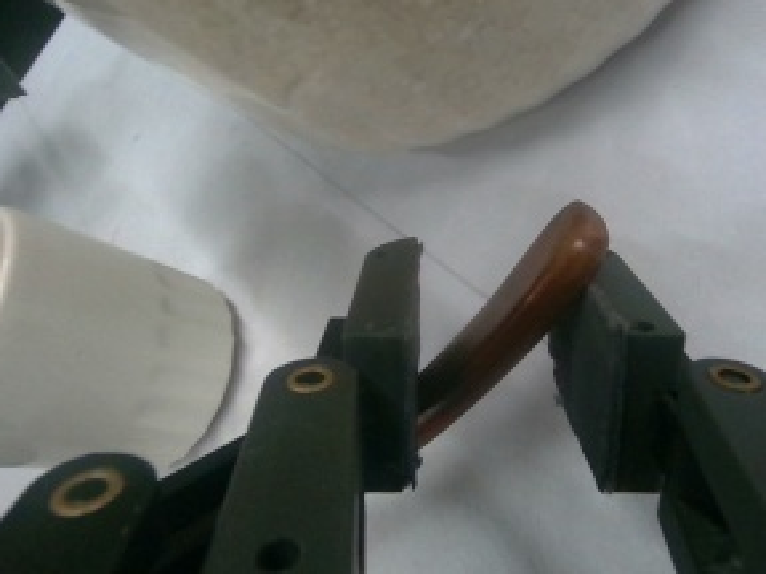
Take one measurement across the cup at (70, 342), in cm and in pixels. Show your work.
Physical size ≈ 5.8 cm
Edges: (25, 463), (107, 245)
Apparent size = √((107 - 25)² + (463 - 245)²) = 233 px
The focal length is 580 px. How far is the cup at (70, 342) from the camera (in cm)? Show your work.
Distance from the camera = focal length × physical size / apparent size = 580 × 5.8 / 233 = 14.4 cm
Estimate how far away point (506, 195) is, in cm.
14.3
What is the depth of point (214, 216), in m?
0.222
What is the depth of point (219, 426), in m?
0.174
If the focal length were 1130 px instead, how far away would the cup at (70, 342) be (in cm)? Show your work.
Distance from the camera = focal length × physical size / apparent size = 1130 × 5.8 / 233 = 28.1 cm
